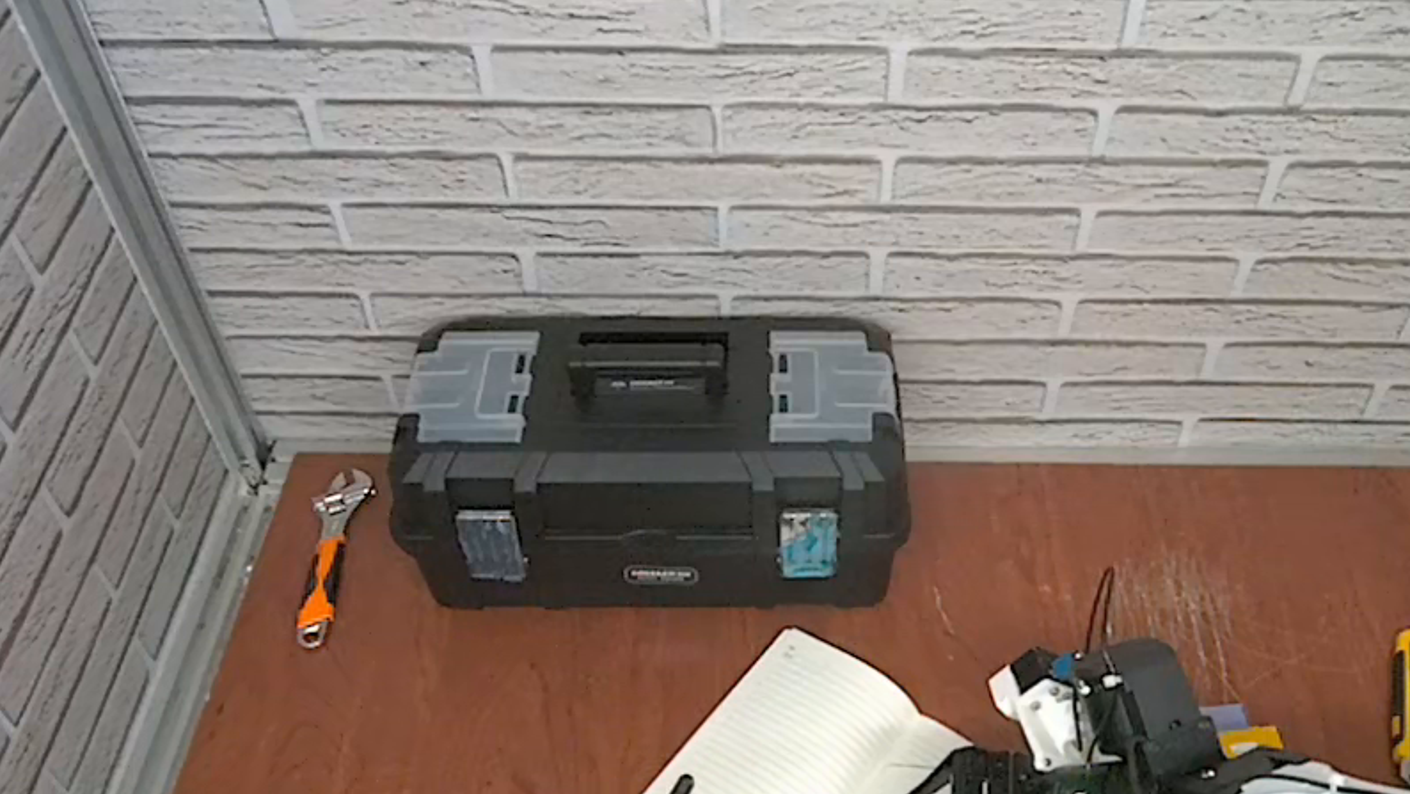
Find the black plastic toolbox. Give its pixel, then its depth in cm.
(538, 460), 98.0 cm
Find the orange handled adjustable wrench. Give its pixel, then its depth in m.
(320, 592), 1.108 m
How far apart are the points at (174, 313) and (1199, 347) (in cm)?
90.7
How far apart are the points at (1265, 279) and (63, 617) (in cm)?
101.7
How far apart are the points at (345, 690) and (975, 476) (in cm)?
59.6
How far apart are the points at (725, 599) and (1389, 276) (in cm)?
64.4
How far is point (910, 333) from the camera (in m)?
1.16
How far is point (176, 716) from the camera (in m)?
1.08
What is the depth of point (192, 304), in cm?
110.7
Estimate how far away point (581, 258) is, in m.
1.11
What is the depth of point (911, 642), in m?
1.10
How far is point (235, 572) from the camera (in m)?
1.17
